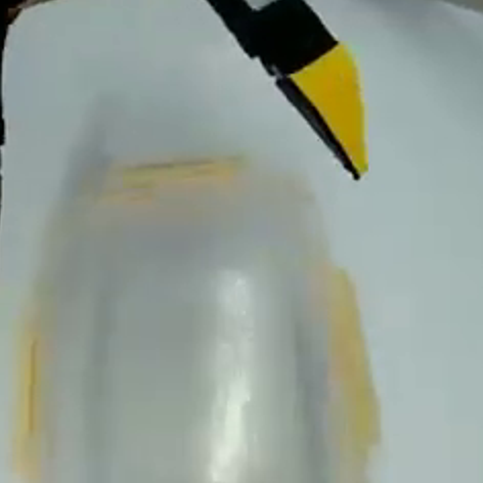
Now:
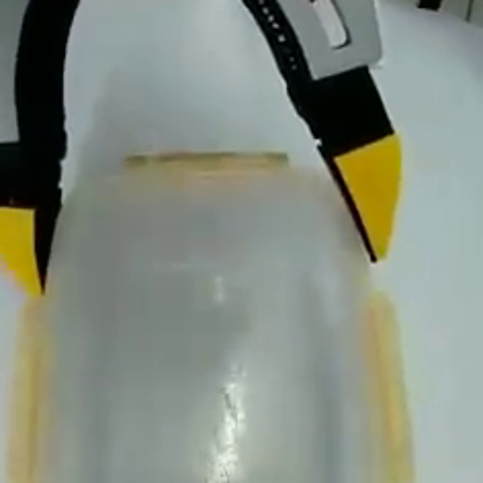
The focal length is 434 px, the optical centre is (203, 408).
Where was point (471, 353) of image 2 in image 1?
[321, 185]
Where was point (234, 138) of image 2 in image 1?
[144, 77]
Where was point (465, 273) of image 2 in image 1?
hidden
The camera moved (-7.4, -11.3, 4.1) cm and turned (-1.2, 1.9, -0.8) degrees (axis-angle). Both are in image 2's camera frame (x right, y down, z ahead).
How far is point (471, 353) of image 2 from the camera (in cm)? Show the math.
In image 1: (321, 185)
Lens distortion: too large to triangulate
Depth by eye: about 19.6 cm
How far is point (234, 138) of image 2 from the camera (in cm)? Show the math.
In image 1: (144, 77)
Lens distortion: too large to triangulate
Depth by eye: about 23.4 cm
